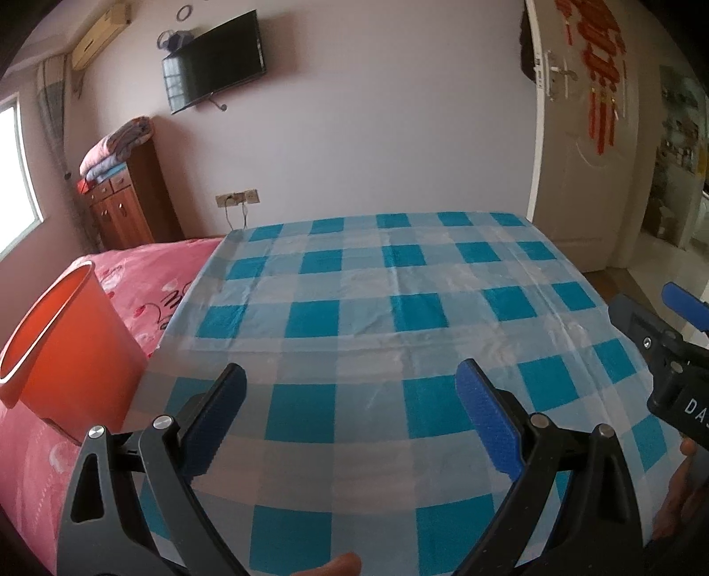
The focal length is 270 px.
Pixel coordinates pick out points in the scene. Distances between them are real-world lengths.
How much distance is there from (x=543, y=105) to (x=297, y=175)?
4.307 ft

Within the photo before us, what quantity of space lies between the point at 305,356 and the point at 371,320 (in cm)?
7.9

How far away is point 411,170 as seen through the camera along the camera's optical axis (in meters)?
1.332

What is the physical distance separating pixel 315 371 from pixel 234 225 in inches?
70.09

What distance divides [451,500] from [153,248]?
1.048 metres

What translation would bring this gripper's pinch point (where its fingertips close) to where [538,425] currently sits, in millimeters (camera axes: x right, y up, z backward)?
(59, -7, 69)

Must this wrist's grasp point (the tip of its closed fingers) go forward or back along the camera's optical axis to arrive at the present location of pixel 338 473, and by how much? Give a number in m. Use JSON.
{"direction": "forward", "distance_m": 0.033}

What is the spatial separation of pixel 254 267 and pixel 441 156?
49.41 inches

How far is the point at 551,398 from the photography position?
18.0 centimetres

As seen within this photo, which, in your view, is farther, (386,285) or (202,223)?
(202,223)

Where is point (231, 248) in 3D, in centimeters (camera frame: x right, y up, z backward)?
(-20.6, 7.1, -43.3)

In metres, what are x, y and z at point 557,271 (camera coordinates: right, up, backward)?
(0.304, 0.026, -0.315)

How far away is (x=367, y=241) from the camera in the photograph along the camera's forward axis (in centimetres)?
41.2

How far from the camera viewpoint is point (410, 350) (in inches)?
9.76

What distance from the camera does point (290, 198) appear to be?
1559 millimetres

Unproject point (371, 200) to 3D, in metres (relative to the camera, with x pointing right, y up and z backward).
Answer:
(0.116, 0.504, -1.488)

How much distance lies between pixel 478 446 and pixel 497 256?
27.7 centimetres

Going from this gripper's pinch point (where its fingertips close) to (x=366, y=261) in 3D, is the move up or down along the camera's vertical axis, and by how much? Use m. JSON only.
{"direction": "up", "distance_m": 0.073}

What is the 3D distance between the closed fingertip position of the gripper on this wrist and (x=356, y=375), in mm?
109

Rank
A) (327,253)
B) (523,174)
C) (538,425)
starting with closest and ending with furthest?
1. (538,425)
2. (327,253)
3. (523,174)

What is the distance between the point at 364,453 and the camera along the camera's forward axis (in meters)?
0.175

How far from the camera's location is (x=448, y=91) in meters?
1.017

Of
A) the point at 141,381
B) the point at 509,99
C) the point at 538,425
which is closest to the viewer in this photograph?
the point at 538,425

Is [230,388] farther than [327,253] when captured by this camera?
No

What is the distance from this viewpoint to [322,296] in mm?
320

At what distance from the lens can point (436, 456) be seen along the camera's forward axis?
0.544 feet
